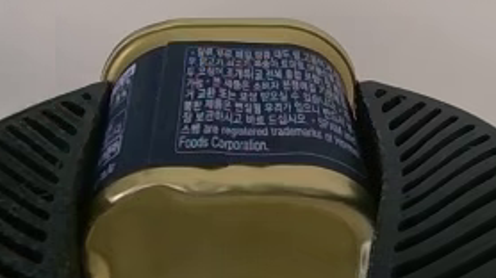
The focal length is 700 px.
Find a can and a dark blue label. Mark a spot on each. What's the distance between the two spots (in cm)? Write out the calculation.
Can: pixel (234, 225), depth ≈ 9.7 cm
Dark blue label: pixel (195, 102), depth ≈ 10.6 cm
Gap across the image ≈ 1.8 cm
Depth gap = 10.6 − 9.7 = 0.9 cm
Distance = √(gap across the image² + depth gap²) = √(1.8² + 0.9²) = 2.0 cm
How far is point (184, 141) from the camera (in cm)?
10.0
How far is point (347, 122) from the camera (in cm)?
11.0
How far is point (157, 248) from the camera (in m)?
0.098
